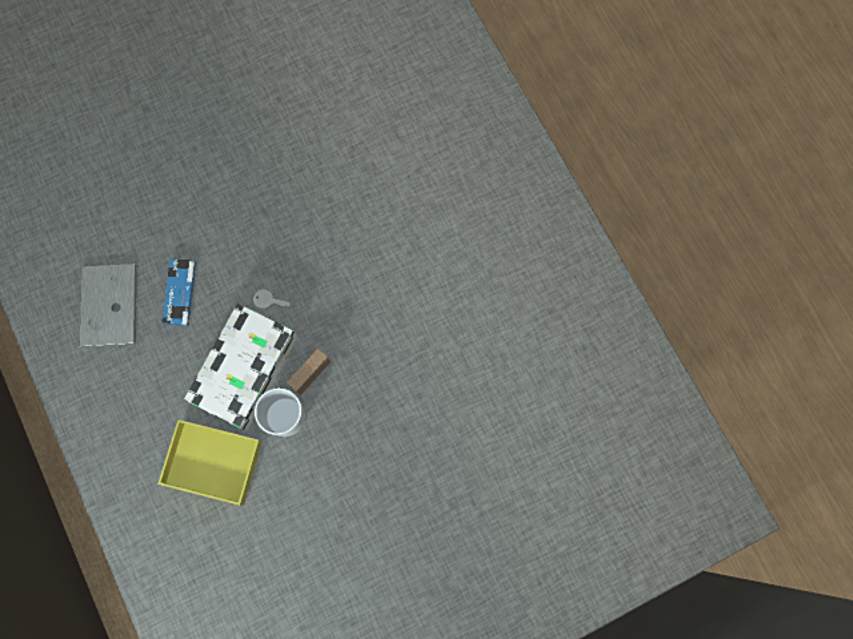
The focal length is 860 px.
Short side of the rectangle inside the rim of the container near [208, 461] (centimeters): 8.0 cm
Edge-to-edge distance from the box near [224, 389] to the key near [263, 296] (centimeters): 1.3 cm
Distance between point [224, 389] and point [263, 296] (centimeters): 14.7 cm
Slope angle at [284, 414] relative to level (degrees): 0 deg
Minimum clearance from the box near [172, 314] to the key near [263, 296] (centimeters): 8.5 cm
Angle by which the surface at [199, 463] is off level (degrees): 0 deg
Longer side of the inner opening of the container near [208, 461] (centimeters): 10.5 cm
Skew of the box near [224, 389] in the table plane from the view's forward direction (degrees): 26 deg
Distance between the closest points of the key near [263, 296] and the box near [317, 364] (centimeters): 8.0 cm
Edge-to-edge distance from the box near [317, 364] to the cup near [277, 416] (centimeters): 0.6 cm
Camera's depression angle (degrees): 77 deg
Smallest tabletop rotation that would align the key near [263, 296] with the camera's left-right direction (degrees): 5 deg
